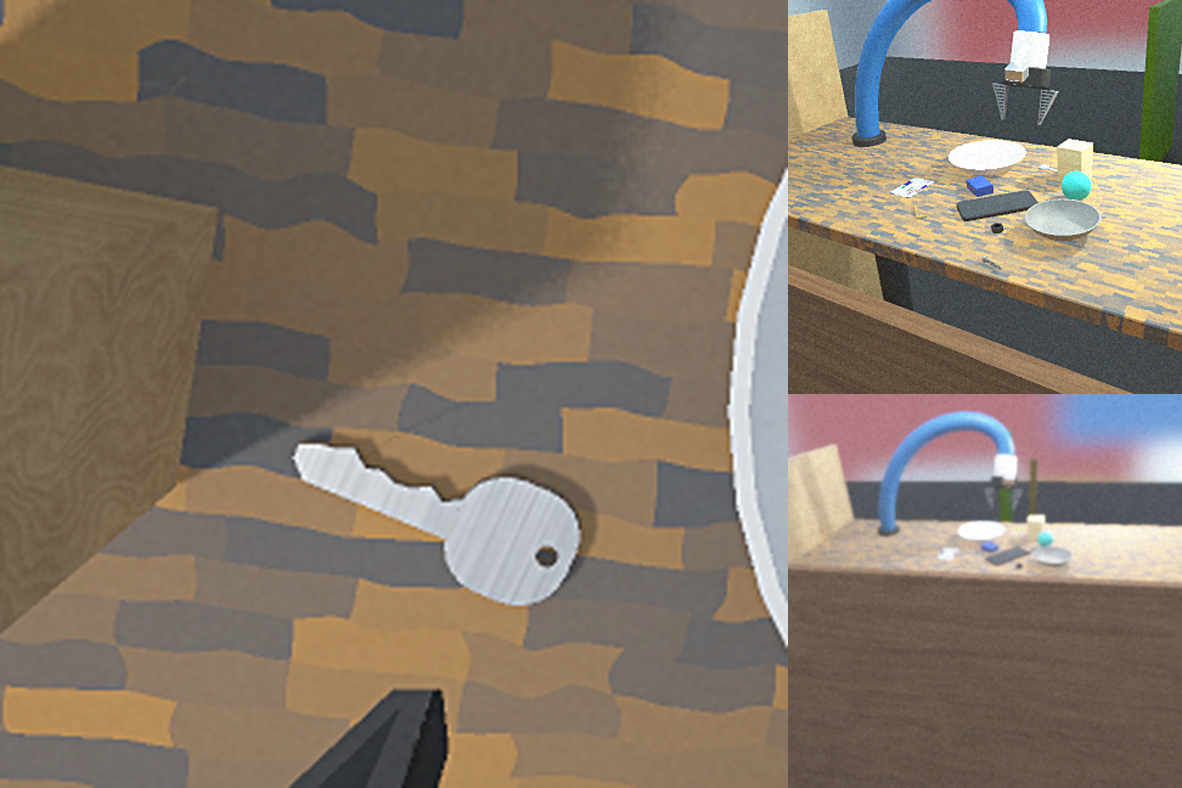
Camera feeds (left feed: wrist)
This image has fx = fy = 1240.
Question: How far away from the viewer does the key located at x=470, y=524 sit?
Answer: 22.6 centimetres.

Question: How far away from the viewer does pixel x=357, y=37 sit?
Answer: 21.3 centimetres.

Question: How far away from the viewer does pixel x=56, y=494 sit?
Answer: 18.6 centimetres.

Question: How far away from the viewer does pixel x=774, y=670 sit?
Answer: 22.5 centimetres.

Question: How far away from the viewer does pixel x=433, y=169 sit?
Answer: 21.6 centimetres.

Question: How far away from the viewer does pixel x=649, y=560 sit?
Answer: 22.5 centimetres.

